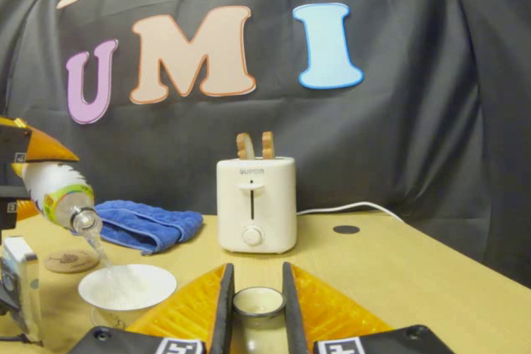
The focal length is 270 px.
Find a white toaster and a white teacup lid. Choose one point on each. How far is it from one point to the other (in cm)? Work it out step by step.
White toaster: pixel (255, 201), depth ~ 43.4 cm
White teacup lid: pixel (259, 336), depth ~ 9.9 cm
Offset across the image ~ 1.6 cm
Depth offset = 43.4 - 9.9 = 33.5 cm
Distance = sqrt(offset across the image**2 + depth offset**2) = sqrt(1.6**2 + 33.5**2) = 33.5 cm
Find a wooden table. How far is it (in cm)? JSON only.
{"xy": [437, 293], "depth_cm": 23.3}
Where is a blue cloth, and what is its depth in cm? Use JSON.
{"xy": [139, 224], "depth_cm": 48.9}
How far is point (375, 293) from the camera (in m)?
0.27
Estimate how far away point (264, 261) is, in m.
0.41
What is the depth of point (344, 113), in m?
0.70
